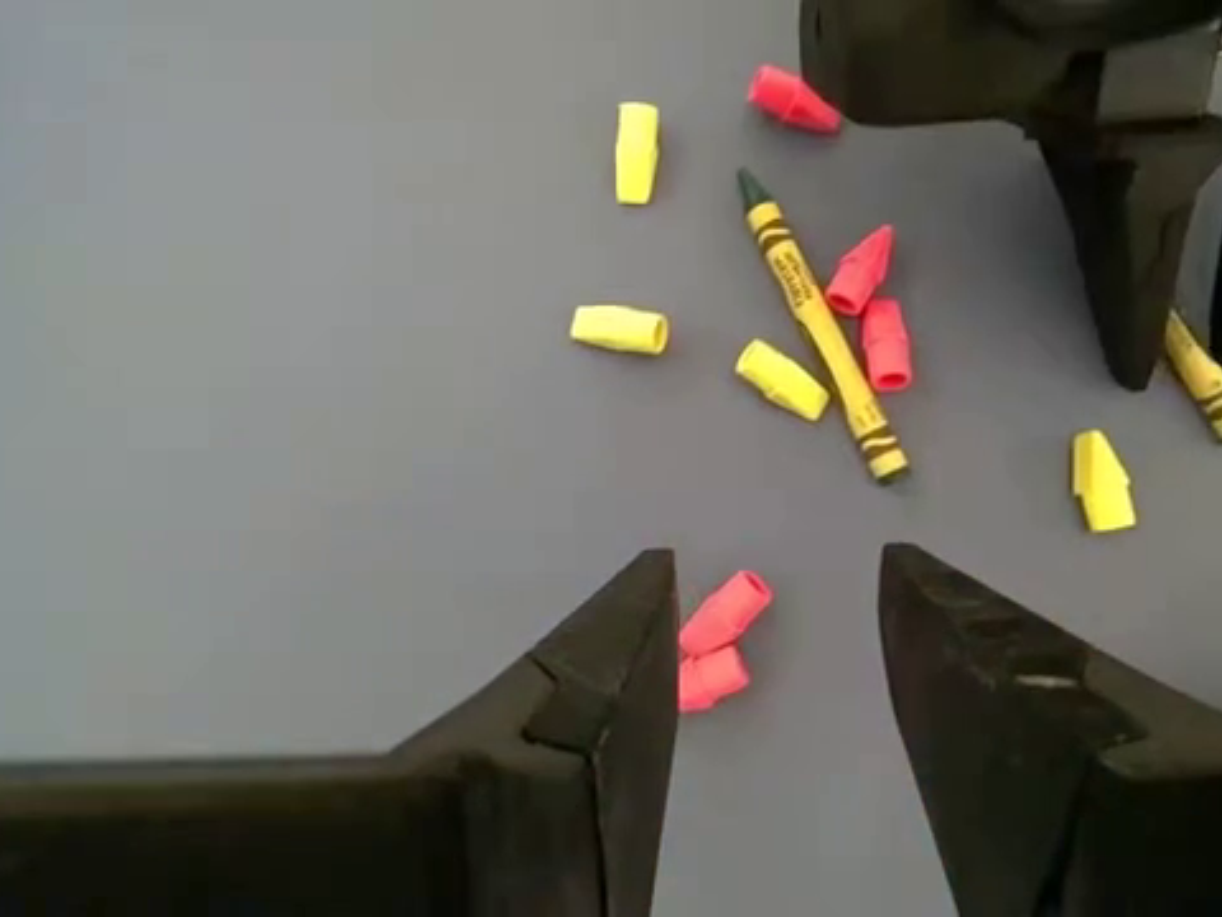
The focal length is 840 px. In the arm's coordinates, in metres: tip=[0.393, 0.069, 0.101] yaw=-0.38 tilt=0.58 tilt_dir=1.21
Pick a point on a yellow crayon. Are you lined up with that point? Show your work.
Yellow crayon: pixel (869, 429)
Going straight down, the gripper lands at: (748, 620)
Error right in the image ≈ 0.031 m
Error up in the image ≈ 0.047 m
Image right, in the arm's axes = (cos(yaw), sin(yaw)) = (cos(-0.38), sin(-0.38)) = (0.929, -0.371)
Image up, in the arm's axes = (-sin(yaw), cos(yaw)) = (0.371, 0.929)
Move = error right × image right + error up × image up = 0.031 × (0.929, -0.371) + 0.047 × (0.371, 0.929) = (0.046, 0.032) m
Target = tip + move = (0.393, 0.069) + (0.046, 0.032) = (0.439, 0.101) m
Length of the move = √(0.046² + 0.032²) = 0.056 m
Lined up (within 0.02 m)? 0.056 ≥ 0.02, so no
